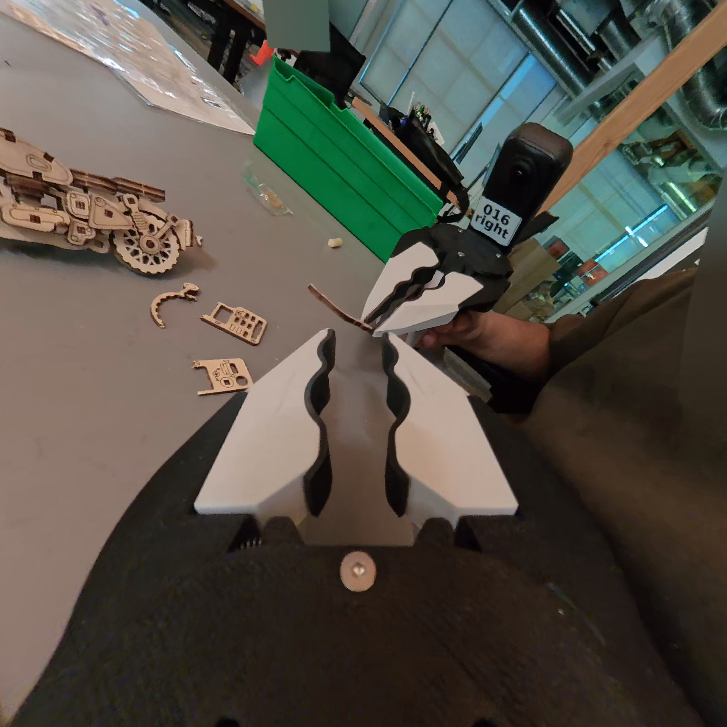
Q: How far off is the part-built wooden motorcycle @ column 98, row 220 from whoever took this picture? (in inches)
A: 6.1
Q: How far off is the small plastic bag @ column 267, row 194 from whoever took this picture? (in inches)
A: 13.9
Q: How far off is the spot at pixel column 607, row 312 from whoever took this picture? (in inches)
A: 13.1
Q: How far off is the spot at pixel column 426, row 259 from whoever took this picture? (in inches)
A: 9.2
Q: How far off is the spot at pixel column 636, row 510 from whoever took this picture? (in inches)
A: 6.9
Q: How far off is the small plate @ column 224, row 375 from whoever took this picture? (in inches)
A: 6.9
